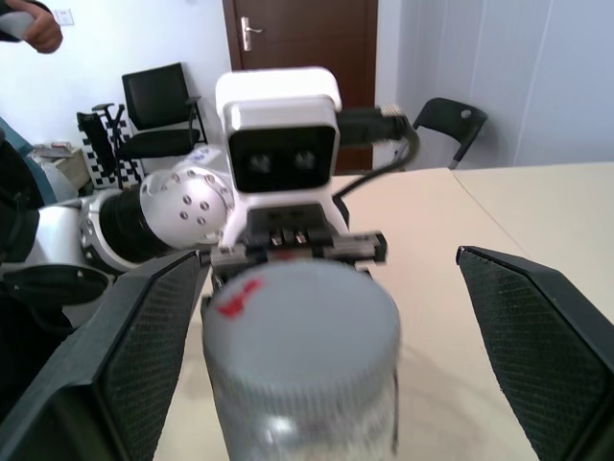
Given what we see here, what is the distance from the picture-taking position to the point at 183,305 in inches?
3.40

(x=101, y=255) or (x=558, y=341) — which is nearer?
(x=558, y=341)

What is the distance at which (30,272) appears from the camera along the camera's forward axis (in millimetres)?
264

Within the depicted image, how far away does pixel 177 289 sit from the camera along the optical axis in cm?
8.2

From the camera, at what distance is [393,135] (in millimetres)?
174

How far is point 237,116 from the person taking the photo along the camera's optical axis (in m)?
0.135

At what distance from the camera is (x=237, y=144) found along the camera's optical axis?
0.140 meters

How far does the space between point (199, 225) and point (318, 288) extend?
0.172m

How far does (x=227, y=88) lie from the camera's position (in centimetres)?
14.4

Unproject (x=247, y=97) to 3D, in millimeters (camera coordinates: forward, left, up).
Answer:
(141, 20, 48)

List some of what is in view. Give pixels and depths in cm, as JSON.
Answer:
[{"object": "lid", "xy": [298, 311], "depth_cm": 8.9}]

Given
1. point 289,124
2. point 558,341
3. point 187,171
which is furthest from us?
point 187,171

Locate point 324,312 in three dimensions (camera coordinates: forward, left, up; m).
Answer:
(0.089, -0.005, -0.020)

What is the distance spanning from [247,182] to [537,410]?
0.401 ft

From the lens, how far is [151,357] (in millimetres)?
70

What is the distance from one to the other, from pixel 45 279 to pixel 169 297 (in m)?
0.245

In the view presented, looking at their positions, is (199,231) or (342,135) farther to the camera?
(199,231)

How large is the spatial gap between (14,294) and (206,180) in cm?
17.0
